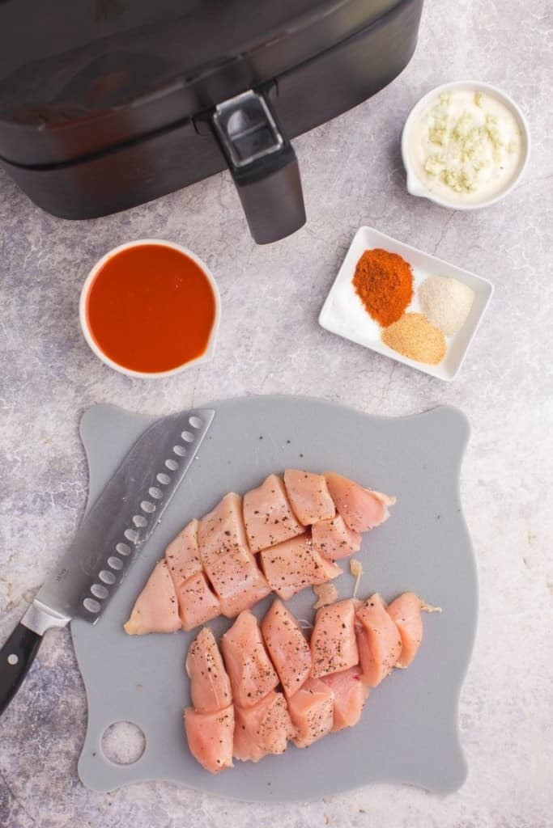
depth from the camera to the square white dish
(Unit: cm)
81.4cm

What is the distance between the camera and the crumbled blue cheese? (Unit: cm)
78.5cm

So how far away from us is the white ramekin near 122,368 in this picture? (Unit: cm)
77.8cm

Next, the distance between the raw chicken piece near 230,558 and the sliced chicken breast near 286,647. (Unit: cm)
7.1cm

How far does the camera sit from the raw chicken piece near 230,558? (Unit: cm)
80.6cm

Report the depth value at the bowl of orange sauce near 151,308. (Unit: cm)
77.5cm

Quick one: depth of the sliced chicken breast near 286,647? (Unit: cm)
80.7cm

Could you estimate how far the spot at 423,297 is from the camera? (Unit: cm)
81.6cm

